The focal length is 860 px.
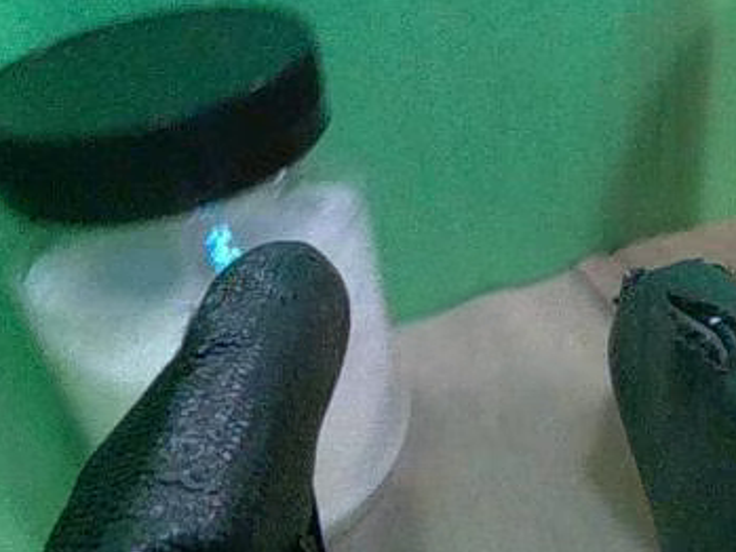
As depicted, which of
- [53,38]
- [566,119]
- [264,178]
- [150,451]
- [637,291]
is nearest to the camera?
[150,451]

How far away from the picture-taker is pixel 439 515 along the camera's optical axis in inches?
12.13

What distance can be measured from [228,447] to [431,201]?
30.8 cm

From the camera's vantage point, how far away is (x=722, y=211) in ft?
1.36

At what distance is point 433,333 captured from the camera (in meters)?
0.39

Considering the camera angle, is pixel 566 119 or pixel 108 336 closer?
pixel 108 336

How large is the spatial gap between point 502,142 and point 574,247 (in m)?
0.07

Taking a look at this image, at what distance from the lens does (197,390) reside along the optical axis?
72mm

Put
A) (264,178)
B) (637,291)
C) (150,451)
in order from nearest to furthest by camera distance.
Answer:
(150,451), (637,291), (264,178)

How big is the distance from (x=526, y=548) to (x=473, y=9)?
0.655 ft

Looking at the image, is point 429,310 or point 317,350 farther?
point 429,310

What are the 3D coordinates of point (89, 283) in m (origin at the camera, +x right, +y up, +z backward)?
(-0.079, -0.002, -0.249)

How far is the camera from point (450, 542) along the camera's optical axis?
0.976 ft

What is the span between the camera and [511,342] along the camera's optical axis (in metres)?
0.38

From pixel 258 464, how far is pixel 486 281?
340 mm

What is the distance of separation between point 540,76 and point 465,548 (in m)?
0.19

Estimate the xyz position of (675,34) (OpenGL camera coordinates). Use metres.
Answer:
(0.132, 0.104, -0.356)

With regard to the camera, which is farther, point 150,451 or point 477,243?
point 477,243

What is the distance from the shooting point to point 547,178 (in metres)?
0.38

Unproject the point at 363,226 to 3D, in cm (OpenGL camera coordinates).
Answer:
(-0.1, 1.7, -29.9)

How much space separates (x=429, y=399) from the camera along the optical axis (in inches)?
14.03

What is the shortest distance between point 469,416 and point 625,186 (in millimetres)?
134

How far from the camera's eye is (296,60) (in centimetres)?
22.9
